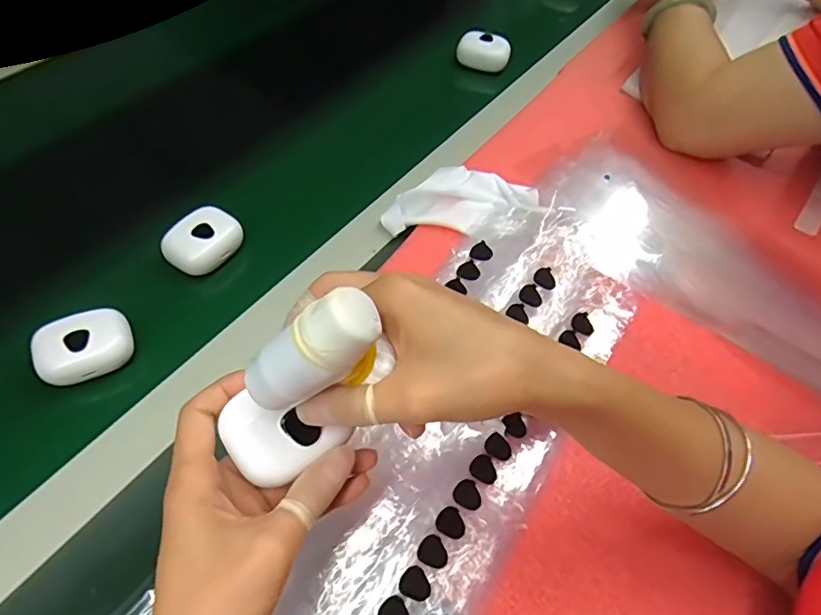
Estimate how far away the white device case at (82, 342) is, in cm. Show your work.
Endpoints: (32, 364), (132, 330)
True size: about 7.2 cm
Apparent size = sqrt((132 - 32)^2 + (364 - 330)^2) = 106 px
Focal length: about 530 px
Distance = focal length * true size / apparent size = 530 * 7.2 / 106 = 36.0 cm
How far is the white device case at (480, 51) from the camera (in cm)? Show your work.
Endpoints: (455, 51), (511, 51)
True size: about 6.3 cm
Apparent size = 511 - 455 = 56 px
Distance = focal length * true size / apparent size = 530 * 6.3 / 56 = 59.6 cm
